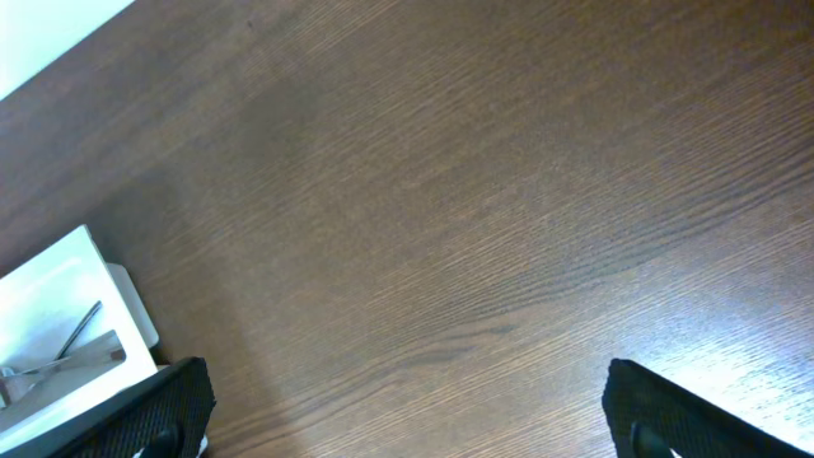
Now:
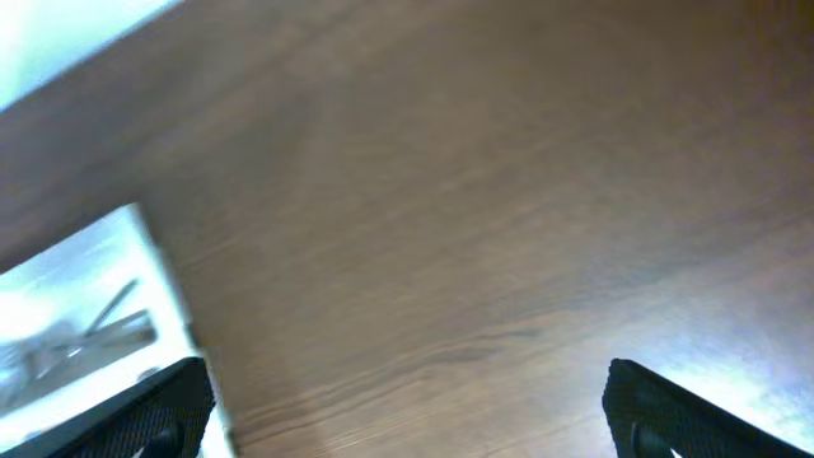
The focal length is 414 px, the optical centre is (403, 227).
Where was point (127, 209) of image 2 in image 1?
[83, 229]
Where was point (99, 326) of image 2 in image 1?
[71, 348]
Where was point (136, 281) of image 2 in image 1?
[101, 303]
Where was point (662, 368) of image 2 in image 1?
[641, 359]
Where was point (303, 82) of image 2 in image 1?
[257, 86]
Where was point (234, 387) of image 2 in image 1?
hidden
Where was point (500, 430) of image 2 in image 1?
[477, 430]
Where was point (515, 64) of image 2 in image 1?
[471, 53]
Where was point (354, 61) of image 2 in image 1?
[307, 62]
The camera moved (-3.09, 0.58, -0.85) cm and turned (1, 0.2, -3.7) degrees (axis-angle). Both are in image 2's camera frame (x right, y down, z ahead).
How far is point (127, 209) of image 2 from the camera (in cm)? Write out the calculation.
Match in image 1: (83, 229)
Lens distortion: small
Without the rotation = (83, 229) rotated by (-1, -0.2, 3.7) degrees = (81, 215)
Shift in x = 81 - 127 = -46 px
Pixels from centre = 81 - 403 = -322 px
Depth = (focal length · move right - pixels from centre · move ahead) / shift = (414 · (-3.09) - (-322) · (-0.85)) / (-46) = (-1279.26 - 273.7) / (-46) = -1552.96 / (-46) = 33.8 cm
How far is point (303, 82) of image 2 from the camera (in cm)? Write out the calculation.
Match in image 1: (257, 86)
Lens distortion: small
Without the rotation = (257, 86) rotated by (-1, -0.2, 3.7) degrees = (265, 85)
Shift in x = 265 - 303 = -38 px
Pixels from centre = 265 - 403 = -138 px
Depth = (focal length · move right - pixels from centre · move ahead) / shift = (414 · (-3.09) - (-138) · (-0.85)) / (-38) = (-1279.26 - 117.3) / (-38) = -1396.56 / (-38) = 36.8 cm
